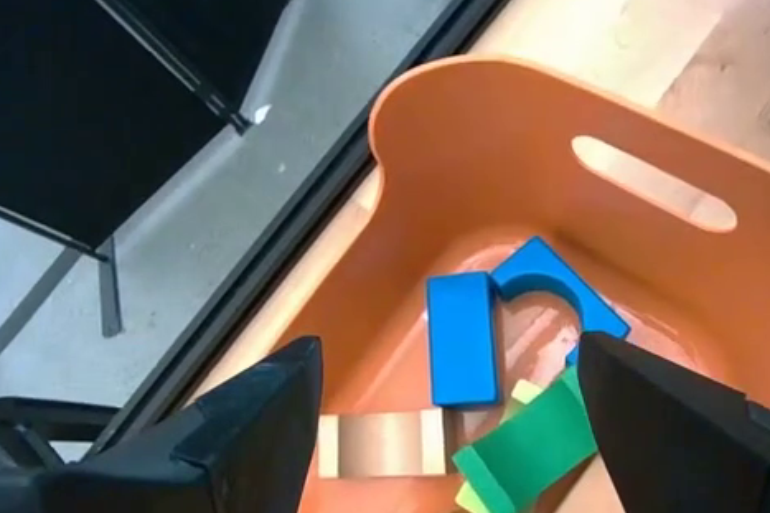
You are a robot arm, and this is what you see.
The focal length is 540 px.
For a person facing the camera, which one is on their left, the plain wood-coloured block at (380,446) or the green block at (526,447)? the green block
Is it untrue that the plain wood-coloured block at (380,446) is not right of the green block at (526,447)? no
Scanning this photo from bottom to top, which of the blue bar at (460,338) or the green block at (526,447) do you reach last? the blue bar
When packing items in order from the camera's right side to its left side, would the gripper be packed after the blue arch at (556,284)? yes
